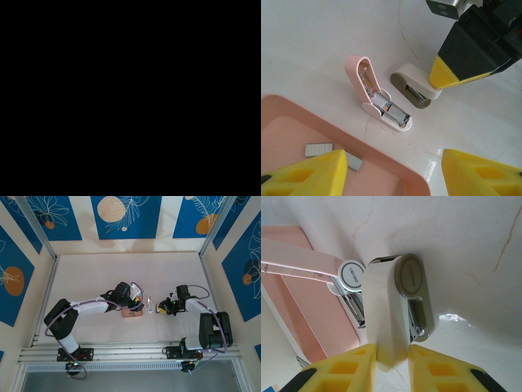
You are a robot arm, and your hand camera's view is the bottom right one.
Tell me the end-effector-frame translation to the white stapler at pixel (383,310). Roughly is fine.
5 millimetres to the left / 26 millimetres up / 3 millimetres forward

